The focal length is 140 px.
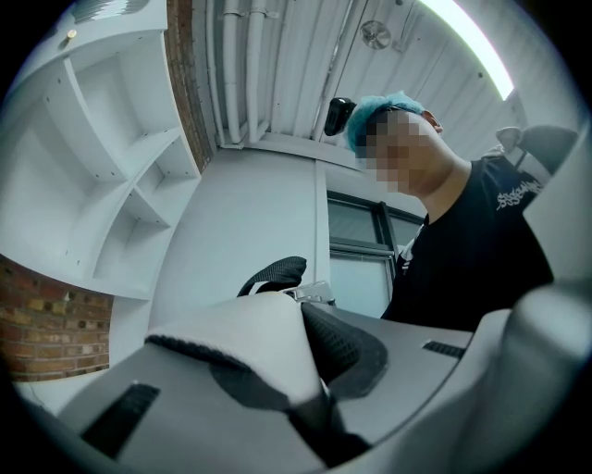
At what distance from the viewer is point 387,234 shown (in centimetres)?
155.0

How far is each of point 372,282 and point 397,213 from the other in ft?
4.186

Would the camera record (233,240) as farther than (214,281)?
Yes

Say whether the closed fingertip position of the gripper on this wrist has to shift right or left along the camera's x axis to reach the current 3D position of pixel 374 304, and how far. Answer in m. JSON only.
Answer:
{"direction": "right", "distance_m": 0.726}

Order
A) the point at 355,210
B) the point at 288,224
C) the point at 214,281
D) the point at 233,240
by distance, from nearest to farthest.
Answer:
the point at 214,281 → the point at 233,240 → the point at 288,224 → the point at 355,210

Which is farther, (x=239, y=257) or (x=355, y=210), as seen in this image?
(x=355, y=210)

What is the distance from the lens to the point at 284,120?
1.247m

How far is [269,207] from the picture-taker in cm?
105.2

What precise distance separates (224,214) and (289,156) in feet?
3.141

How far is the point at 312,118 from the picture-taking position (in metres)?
1.220

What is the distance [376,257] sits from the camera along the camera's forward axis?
136.8 cm

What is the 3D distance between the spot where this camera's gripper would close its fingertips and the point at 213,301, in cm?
82.0

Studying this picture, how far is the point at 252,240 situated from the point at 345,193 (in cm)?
134.1

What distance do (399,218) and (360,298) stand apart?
1482mm

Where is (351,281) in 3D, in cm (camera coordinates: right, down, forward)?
(50.3, 42.8, 120.5)

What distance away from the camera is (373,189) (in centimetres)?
158.5

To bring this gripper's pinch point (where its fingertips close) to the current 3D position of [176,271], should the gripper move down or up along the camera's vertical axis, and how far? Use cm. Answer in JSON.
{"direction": "down", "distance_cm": 17.4}

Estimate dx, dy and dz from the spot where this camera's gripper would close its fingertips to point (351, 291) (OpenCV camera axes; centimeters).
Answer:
(49.4, 45.0, 105.6)

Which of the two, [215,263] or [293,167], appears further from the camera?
[293,167]

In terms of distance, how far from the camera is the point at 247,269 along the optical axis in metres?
0.813

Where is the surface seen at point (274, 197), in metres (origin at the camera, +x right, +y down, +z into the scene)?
(-0.180, -0.308, 1.106)

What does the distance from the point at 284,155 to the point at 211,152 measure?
76.7 cm

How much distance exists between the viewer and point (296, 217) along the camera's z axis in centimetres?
106.0

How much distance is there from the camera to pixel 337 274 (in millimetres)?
1212

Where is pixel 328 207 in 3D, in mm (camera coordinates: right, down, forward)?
(391, -335, 1644)

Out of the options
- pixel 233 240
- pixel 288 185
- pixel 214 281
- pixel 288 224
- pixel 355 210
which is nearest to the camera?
pixel 214 281

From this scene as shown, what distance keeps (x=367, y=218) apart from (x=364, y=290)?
940 millimetres
